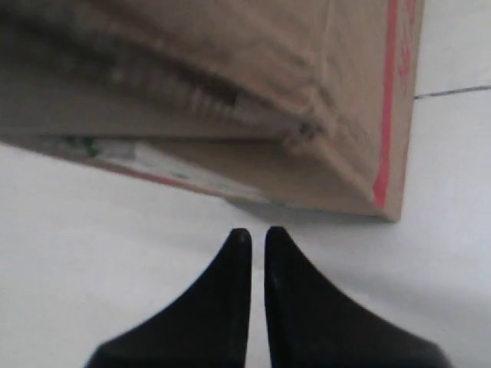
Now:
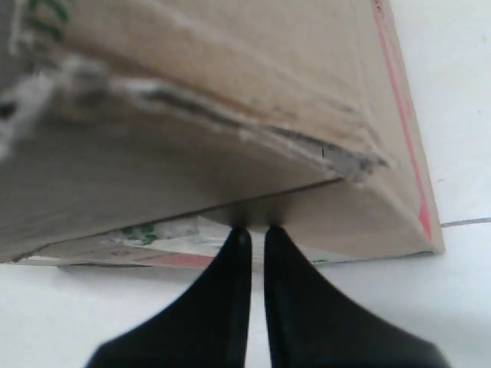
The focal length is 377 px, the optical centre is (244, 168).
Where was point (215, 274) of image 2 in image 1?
on the gripper
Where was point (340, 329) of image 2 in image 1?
on the gripper
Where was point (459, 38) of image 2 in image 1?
out of view
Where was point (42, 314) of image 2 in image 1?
[40, 182]
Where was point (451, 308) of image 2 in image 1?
[437, 170]
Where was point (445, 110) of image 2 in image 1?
out of view
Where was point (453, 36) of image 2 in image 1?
out of view
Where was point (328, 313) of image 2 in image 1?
on the gripper
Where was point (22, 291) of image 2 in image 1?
[20, 161]
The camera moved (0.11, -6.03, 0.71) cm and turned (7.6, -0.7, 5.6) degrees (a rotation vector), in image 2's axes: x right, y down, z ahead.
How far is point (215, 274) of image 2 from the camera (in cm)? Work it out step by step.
In image 1: it moves with the camera, so can't triangulate
Depth ≈ 8.6 cm
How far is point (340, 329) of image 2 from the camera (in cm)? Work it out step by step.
In image 1: it moves with the camera, so can't triangulate
Depth ≈ 6.2 cm
